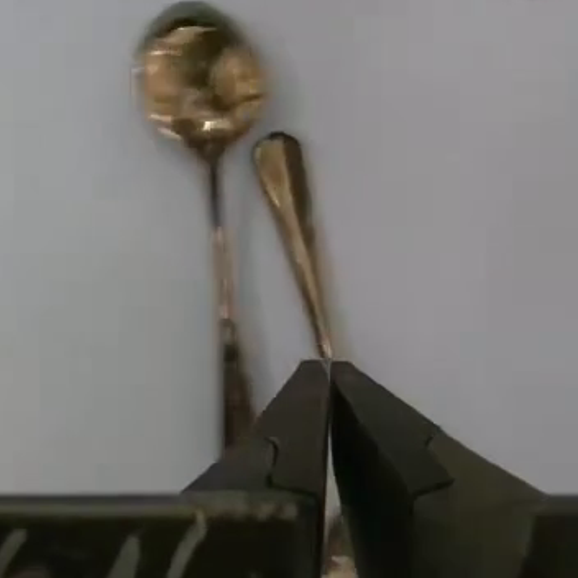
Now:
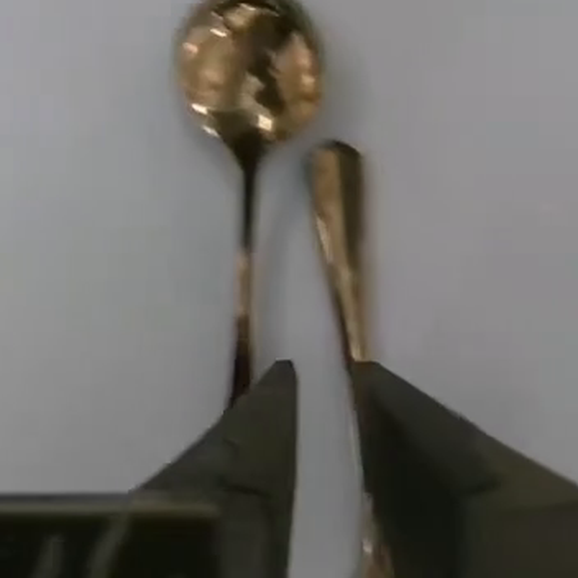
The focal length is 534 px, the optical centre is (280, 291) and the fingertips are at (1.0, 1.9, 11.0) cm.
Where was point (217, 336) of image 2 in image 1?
[201, 334]
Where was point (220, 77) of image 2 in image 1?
[170, 91]
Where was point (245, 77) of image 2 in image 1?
[189, 89]
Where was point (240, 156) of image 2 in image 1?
[203, 157]
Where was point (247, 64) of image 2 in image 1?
[190, 78]
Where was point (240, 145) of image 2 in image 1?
[201, 147]
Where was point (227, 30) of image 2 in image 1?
[169, 50]
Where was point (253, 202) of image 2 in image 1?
[219, 199]
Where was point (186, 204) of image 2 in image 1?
[159, 207]
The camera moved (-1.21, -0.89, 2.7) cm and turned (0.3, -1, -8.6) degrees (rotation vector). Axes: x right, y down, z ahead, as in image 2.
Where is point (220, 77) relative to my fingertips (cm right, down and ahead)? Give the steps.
Match in image 1: (170, 91)
Lens distortion: small
Without the rotation = (170, 91) rotated by (-0.3, 1, 8.6) degrees = (211, 81)
Disparity in x = 211 - 220 = -9 px, too small to triangulate
Estimated depth: about 13.2 cm
Right of the camera = (x - centre x) * depth / focal length = (220 - 280) * 13.2 / 534 = -1.5 cm
Down from the camera = (y - centre y) * depth / focal length = (77 - 291) * 13.2 / 534 = -5.3 cm
From the fingertips = (right, down, depth) - fingertips = (-1.5, -5.3, 13.2) - (1.0, 1.9, 11.0) = (-2.5, -7.2, 2.2) cm
Between the fingers? no
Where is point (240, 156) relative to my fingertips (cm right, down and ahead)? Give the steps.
Match in image 1: (203, 157)
Lens distortion: small
Without the rotation = (203, 157) rotated by (-0.3, 1, 8.6) degrees = (233, 151)
Disparity in x = 233 - 240 = -7 px, too small to triangulate
Estimated depth: about 13.6 cm
Right of the camera = (x - centre x) * depth / focal length = (240 - 280) * 13.6 / 534 = -1.0 cm
Down from the camera = (y - centre y) * depth / focal length = (156 - 291) * 13.6 / 534 = -3.4 cm
From the fingertips = (right, down, depth) - fingertips = (-1.0, -3.4, 13.6) - (1.0, 1.9, 11.0) = (-2.0, -5.3, 2.6) cm
Between the fingers? no
